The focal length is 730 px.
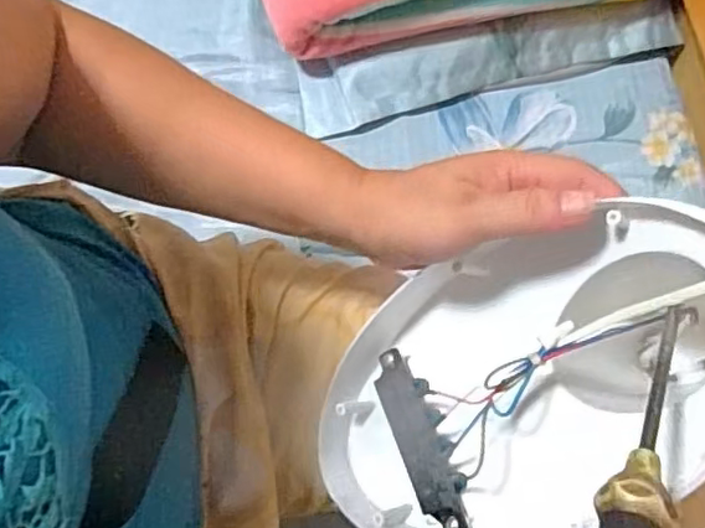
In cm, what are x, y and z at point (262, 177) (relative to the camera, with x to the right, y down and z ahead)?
(-4.4, -4.3, 35.9)

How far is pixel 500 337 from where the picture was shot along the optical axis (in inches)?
15.74

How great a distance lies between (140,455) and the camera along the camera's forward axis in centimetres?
37.3

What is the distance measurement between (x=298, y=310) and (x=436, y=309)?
0.098 m

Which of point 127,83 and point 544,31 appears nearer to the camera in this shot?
point 127,83

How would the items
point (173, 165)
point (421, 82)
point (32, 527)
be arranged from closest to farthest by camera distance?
point (32, 527) < point (173, 165) < point (421, 82)

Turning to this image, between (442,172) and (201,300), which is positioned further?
(201,300)

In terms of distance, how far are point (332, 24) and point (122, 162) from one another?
340 millimetres

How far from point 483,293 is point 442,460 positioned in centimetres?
8.9

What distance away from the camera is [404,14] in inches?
26.03

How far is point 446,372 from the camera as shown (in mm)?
416

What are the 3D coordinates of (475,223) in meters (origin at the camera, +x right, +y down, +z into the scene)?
(0.055, -0.018, 0.326)

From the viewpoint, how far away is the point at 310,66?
71.9 cm

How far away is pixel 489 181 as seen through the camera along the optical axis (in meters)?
0.332

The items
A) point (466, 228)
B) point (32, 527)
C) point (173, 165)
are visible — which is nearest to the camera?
point (32, 527)

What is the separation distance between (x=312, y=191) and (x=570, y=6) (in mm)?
485

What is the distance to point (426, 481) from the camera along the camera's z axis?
0.384m

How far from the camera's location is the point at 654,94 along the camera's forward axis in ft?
2.501

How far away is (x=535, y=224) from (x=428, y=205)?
4.9 cm

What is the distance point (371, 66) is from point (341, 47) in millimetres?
38

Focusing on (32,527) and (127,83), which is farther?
(127,83)

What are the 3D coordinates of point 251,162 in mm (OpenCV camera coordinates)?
(-50, -50, 359)

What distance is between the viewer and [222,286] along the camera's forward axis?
1.500ft
